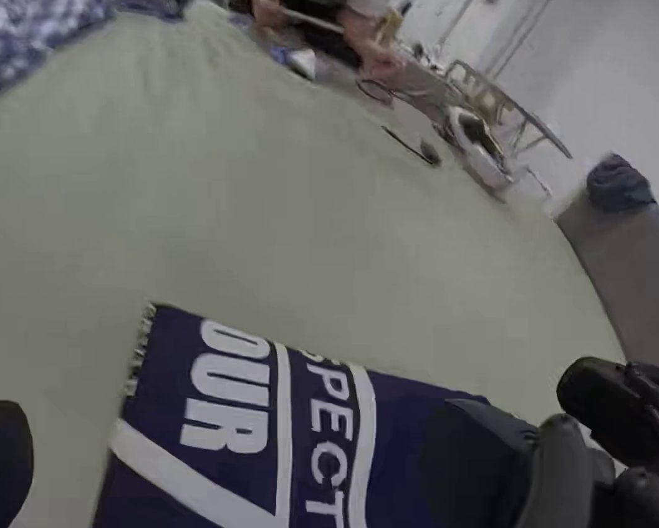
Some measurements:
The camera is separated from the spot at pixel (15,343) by 5.4 inches.
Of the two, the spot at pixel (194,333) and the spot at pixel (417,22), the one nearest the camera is the spot at pixel (194,333).
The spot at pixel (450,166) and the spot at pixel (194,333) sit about 29.4 inches from each other.
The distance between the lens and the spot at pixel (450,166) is 31.4 inches.
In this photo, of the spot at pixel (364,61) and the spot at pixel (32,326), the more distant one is the spot at pixel (364,61).
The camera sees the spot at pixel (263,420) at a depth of 7.8 inches.
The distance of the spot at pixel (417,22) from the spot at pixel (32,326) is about 241.8 inches.
